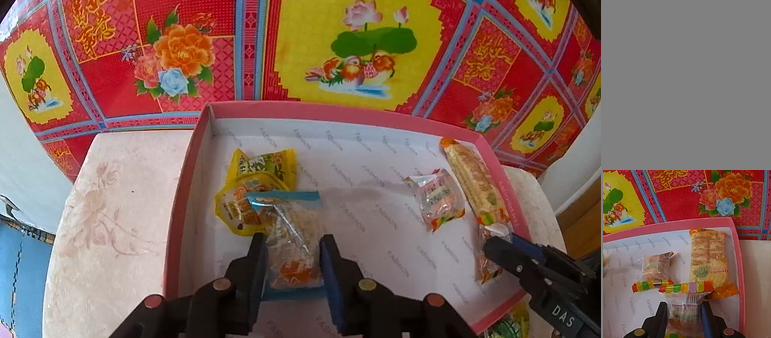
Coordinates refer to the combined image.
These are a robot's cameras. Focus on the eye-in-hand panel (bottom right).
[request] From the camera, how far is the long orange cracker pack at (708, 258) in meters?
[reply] 0.145
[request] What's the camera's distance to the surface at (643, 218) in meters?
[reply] 0.199
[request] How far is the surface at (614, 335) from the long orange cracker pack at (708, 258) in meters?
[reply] 0.143
